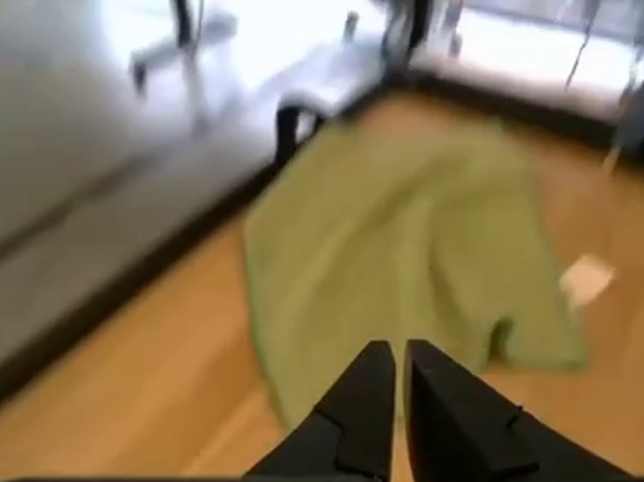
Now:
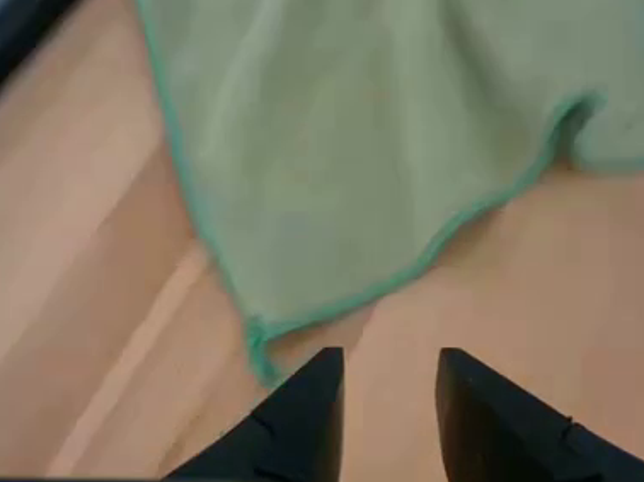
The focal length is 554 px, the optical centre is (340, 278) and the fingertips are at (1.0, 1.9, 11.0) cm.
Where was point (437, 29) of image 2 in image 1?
[424, 273]
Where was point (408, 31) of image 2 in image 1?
[406, 274]
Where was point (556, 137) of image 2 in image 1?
[490, 339]
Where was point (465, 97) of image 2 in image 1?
[438, 313]
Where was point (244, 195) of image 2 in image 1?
[296, 359]
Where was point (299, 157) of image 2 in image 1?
[333, 339]
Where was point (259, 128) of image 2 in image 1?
[310, 321]
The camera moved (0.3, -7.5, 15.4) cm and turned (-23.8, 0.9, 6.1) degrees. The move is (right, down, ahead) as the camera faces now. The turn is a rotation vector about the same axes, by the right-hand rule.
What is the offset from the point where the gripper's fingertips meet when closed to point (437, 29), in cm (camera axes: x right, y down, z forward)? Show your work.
Match in image 1: (424, 273)
Lens distortion: small
With the camera's turn undone = (424, 273) rotated by (23.8, -0.9, -6.1) degrees = (409, 19)
Disparity in x = 409 − 437 = -28 px
Pixels from centre = 409 − 340 = 69 px
Depth = (focal length × move right − pixels from centre × move ahead) ÷ disparity = (554 × 0.3 − 69 × 15.4) ÷ (-28) = (166.2 − 1062.6) ÷ (-28) = -896.4 ÷ (-28) = 32.0 cm
Right of the camera = (x − centre x) × depth ÷ focal length = (437 − 340) × 32.0 ÷ 554 = 5.6 cm
Down from the camera = (y − centre y) × depth ÷ focal length = (29 − 278) × 32.0 ÷ 554 = -14.4 cm
From the fingertips = (right, down, depth) − fingertips = (5.6, -14.4, 32.0) − (1.0, 1.9, 11.0) = (4.6, -16.3, 21.0) cm
Between the fingers? no
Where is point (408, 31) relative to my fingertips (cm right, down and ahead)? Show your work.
Match in image 1: (406, 274)
Lens distortion: small
With the camera's turn undone = (406, 274) rotated by (23.8, -0.9, -6.1) degrees = (389, 22)
Disparity in x = 389 − 408 = -19 px
Pixels from centre = 389 − 340 = 49 px
Depth = (focal length × move right − pixels from centre × move ahead) ÷ disparity = (554 × 0.3 − 49 × 15.4) ÷ (-19) = (166.2 − 754.6) ÷ (-19) = -588.4 ÷ (-19) = 31.0 cm
Right of the camera = (x − centre x) × depth ÷ focal length = (408 − 340) × 31.0 ÷ 554 = 3.8 cm
Down from the camera = (y − centre y) × depth ÷ focal length = (31 − 278) × 31.0 ÷ 554 = -13.8 cm
From the fingertips = (right, down, depth) − fingertips = (3.8, -13.8, 31.0) − (1.0, 1.9, 11.0) = (2.8, -15.7, 20.0) cm
Between the fingers? no
